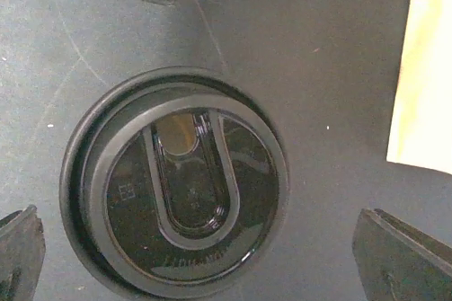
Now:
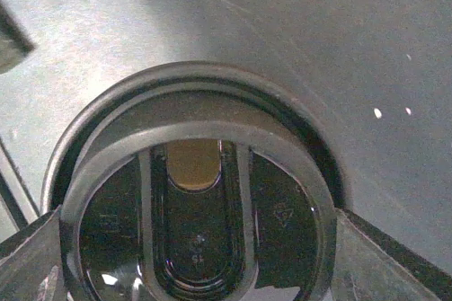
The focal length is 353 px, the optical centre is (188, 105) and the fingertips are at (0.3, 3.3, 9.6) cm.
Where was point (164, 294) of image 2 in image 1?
[178, 236]
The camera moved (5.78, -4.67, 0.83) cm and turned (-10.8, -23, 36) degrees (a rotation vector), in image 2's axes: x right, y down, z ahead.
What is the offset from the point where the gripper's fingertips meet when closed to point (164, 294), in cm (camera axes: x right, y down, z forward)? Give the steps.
Match in image 1: (178, 236)
Lens distortion: small
Corrected for the turn = (178, 236) rotated by (10.8, 23, -36) degrees = (380, 112)
Disparity in x = 380 − 164 = 216 px
Pixels from centre = 380 − 188 = 192 px
Depth = (focal length × move right − pixels from centre × move ahead) ÷ disparity = (353 × 5.78 − 192 × 0.83) ÷ 216 = (2040.34 − 159.36) ÷ 216 = 1880.98 ÷ 216 = 8.7 cm
Right of the camera = (x − centre x) × depth ÷ focal length = (164 − 188) × 8.7 ÷ 353 = -0.6 cm
Down from the camera = (y − centre y) × depth ÷ focal length = (294 − 105) × 8.7 ÷ 353 = 4.7 cm
Offset = (right, down, depth) − fingertips = (-0.6, 4.7, 8.7) − (0.3, 3.3, 9.6) = (-0.9, 1.4, -0.9) cm
If I closed now, would that point be between the fingertips? yes
